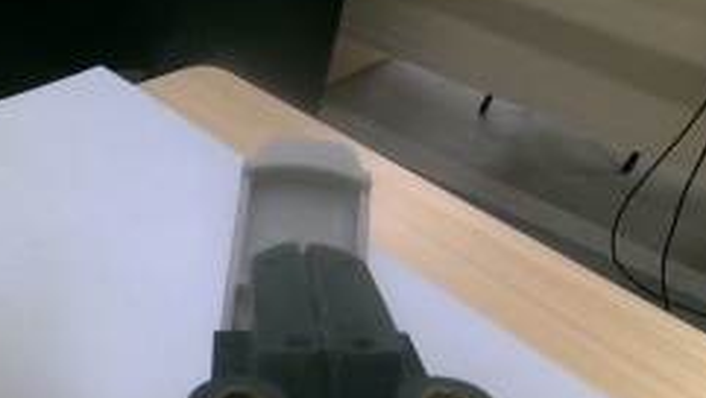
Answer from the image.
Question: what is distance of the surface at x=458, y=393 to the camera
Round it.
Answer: 7 cm.

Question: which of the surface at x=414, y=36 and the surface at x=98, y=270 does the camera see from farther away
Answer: The surface at x=414, y=36.

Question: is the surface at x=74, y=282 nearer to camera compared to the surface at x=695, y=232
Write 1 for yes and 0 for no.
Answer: 1

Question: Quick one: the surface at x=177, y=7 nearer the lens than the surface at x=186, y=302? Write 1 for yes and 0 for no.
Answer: 0

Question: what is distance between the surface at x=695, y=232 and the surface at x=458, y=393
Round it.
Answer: 173 cm.

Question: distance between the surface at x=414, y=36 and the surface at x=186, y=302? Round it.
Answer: 132 cm.

